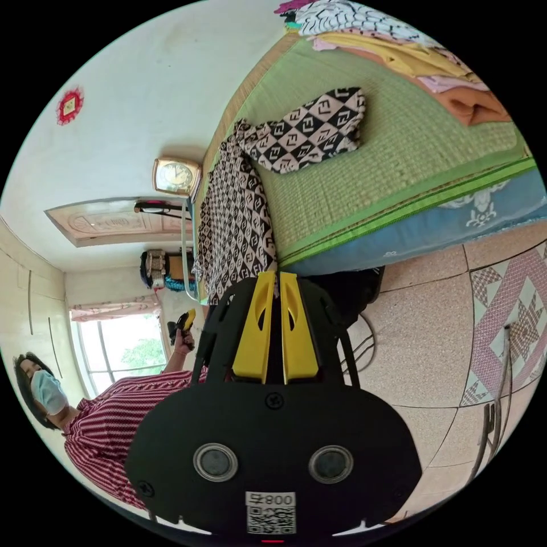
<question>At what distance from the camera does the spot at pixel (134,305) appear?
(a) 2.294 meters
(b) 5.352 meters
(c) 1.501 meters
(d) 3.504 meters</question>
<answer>a</answer>
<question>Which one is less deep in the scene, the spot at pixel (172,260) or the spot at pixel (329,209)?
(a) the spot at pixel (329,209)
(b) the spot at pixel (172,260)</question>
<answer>a</answer>
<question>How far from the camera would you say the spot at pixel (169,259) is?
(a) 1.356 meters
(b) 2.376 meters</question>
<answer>b</answer>
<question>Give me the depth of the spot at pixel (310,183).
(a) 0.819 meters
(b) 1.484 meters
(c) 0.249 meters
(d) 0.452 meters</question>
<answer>c</answer>
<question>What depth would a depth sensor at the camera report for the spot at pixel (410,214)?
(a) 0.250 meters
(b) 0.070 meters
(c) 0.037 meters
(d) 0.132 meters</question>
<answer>d</answer>
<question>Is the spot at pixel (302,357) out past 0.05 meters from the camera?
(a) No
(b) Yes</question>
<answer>b</answer>
